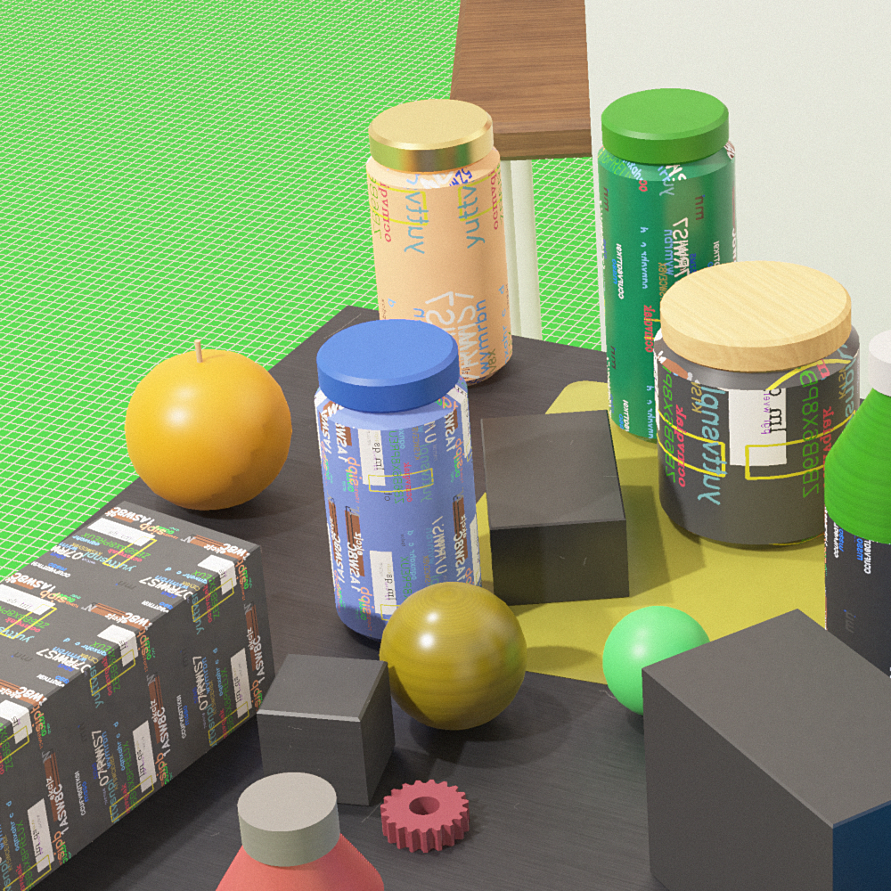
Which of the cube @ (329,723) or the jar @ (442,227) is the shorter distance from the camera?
The cube is in front.
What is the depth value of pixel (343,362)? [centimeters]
Roughly 109.4 cm from the viewpoint.
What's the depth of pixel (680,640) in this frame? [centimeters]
The camera is 106.0 cm from pixel (680,640).
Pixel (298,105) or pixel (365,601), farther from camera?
Pixel (298,105) is deeper.
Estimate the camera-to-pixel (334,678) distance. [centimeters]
Its depth is about 105.0 cm.
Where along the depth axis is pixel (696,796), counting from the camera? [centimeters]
Roughly 94.8 cm from the viewpoint.
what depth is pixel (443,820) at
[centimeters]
About 101.9 cm from the camera.
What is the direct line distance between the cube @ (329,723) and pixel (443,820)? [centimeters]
approx 5.5 cm
